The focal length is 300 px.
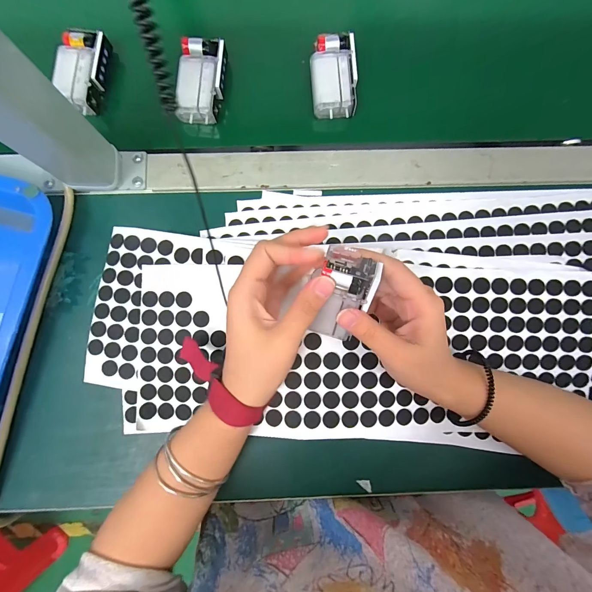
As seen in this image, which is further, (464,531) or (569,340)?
(569,340)

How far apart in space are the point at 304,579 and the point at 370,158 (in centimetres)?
36.1

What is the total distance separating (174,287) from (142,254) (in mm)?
48

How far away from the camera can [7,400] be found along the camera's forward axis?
0.28 meters

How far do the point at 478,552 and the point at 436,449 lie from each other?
0.276ft

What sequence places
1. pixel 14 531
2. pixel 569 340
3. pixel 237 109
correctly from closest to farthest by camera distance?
pixel 569 340
pixel 237 109
pixel 14 531

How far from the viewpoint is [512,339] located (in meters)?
0.27

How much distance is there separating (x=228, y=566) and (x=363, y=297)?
24.4cm

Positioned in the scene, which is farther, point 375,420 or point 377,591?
point 375,420

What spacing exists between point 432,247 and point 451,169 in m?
0.09

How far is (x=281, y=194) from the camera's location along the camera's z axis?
11.76 inches

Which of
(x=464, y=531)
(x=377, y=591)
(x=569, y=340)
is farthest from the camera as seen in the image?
(x=569, y=340)

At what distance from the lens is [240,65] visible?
672 mm

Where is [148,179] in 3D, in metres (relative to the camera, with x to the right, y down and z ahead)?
(-0.147, -0.115, 0.297)

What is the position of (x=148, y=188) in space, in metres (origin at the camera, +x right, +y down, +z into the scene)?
(-0.147, -0.107, 0.297)

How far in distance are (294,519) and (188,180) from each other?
0.34 m

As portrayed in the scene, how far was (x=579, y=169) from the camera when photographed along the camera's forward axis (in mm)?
314

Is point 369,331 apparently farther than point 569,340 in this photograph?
No

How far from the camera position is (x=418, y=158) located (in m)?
0.31

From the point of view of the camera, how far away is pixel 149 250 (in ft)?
0.93

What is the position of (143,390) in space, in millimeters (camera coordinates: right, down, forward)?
(-140, 87, 275)

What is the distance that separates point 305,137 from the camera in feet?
2.85

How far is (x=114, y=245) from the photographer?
28.7 centimetres
